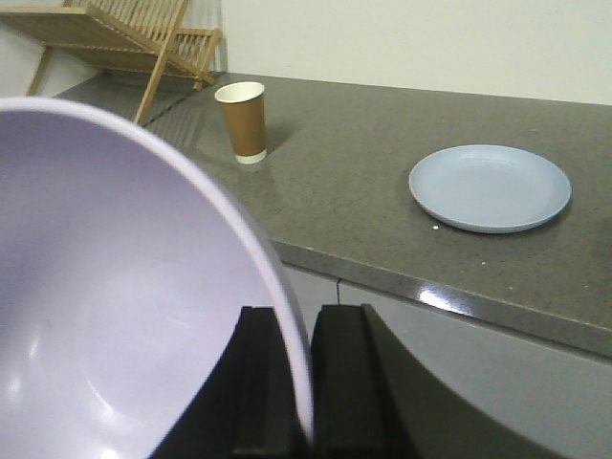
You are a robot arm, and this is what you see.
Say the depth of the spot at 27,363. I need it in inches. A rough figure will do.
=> 6 in.
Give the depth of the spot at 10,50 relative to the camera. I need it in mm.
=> 1226 mm.
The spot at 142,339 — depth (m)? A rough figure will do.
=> 0.17 m.
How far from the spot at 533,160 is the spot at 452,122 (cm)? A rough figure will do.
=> 22 cm.
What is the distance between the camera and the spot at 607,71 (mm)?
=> 901 mm.
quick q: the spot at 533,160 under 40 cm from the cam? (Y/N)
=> N.
